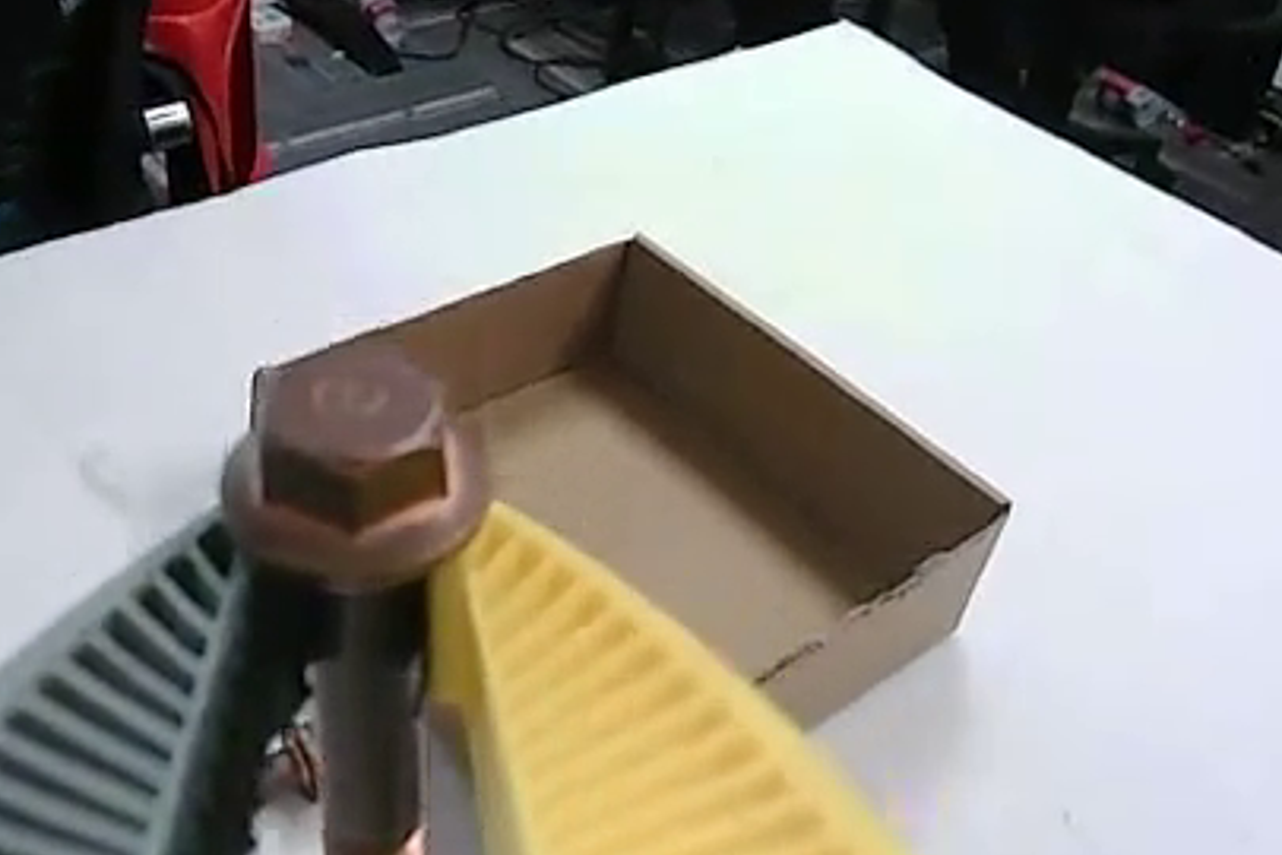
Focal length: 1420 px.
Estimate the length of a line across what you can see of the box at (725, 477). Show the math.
Actual span ≈ 16.5 cm
Endpoints: (482, 295), (940, 639)
Span in the image = sqrt((940 - 482)^2 + (639 - 295)^2) = 573 px
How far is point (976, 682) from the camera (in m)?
0.400
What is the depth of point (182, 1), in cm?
156.9
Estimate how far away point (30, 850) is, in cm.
8.3
